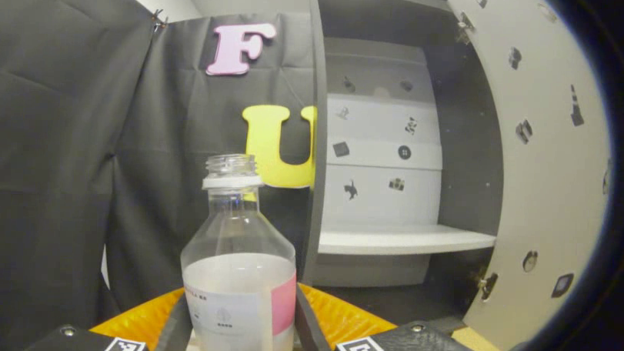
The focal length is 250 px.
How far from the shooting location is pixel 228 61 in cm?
91.4

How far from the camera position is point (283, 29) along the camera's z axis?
98.2 centimetres

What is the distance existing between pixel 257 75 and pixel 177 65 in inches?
15.40

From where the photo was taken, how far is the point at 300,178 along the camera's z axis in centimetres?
79.7

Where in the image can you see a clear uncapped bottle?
[238,286]

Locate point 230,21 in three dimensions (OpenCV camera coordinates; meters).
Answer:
(-0.356, -0.894, 0.978)

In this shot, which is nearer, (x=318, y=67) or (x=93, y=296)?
(x=318, y=67)

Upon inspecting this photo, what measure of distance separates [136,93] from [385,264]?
1.209 m

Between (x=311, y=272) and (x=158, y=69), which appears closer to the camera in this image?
(x=311, y=272)

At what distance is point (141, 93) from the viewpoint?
2.697ft

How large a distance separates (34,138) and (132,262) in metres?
0.658

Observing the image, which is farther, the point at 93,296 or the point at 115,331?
the point at 93,296

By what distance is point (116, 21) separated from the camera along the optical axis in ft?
2.095

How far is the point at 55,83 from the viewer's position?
16.33 inches

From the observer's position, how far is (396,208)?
65.9 cm

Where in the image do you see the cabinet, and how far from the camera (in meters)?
(406,148), 0.674 meters

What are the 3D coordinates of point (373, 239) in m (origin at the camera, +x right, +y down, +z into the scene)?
(0.123, 0.135, 0.449)

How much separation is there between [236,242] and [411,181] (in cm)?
64.5

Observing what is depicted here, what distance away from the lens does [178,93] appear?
2.810 ft
